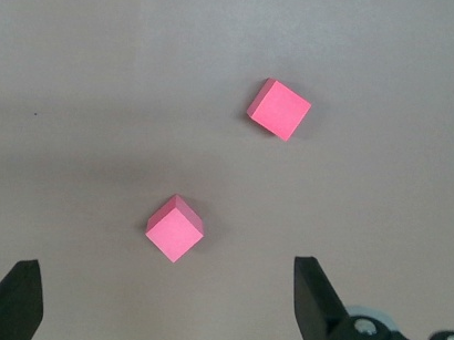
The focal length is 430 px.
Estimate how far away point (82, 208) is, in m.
0.658
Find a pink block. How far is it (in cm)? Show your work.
Pixel: (175, 227)
Opposite edges: (157, 245), (193, 211)
Size in pixels = sqrt((193 - 157)**2 + (245 - 211)**2) = 50 px
Actual size ~ 7.2 cm
Distance = focal length * actual size / size in pixels = 430 * 7.2 / 50 = 61.9 cm
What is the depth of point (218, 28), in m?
0.627
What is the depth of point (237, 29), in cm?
62.8
